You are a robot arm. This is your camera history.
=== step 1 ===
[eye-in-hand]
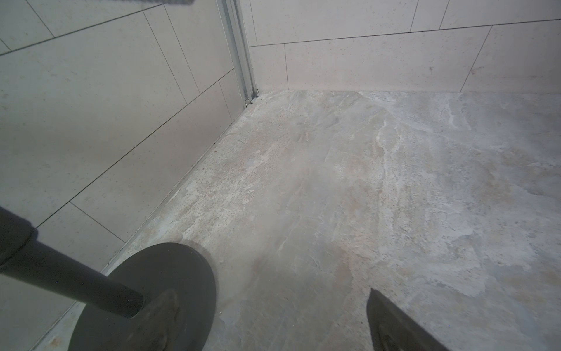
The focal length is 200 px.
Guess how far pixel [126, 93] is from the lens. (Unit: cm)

~23.5 centimeters.

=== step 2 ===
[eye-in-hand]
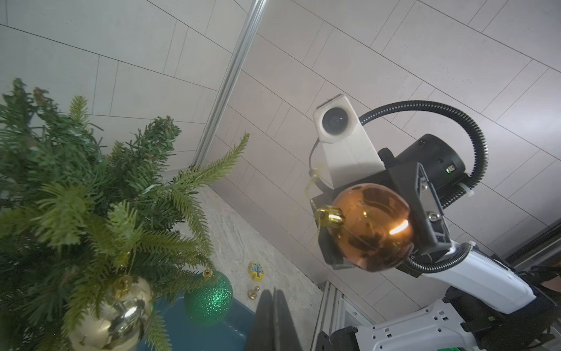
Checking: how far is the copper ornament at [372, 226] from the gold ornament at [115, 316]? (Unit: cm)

~19.0 centimeters.

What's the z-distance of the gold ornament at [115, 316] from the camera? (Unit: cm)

~14.5 centimeters.

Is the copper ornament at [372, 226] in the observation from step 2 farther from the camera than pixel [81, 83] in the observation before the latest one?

No.

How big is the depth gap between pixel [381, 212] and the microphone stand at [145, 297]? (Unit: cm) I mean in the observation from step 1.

~3.1 centimeters.

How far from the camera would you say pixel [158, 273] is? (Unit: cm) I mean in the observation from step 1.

~17.0 centimeters.

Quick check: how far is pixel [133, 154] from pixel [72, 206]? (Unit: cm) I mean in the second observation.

~7.7 centimeters.

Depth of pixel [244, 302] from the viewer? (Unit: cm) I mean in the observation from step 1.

~15.9 centimeters.

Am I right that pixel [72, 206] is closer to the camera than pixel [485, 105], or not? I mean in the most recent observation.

Yes.

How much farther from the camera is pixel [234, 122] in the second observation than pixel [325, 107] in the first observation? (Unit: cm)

42.7 centimeters.

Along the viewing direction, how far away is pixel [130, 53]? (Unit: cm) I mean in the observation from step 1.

~23.0 centimeters.

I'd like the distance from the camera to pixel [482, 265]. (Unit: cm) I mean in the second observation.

~27.9 centimeters.

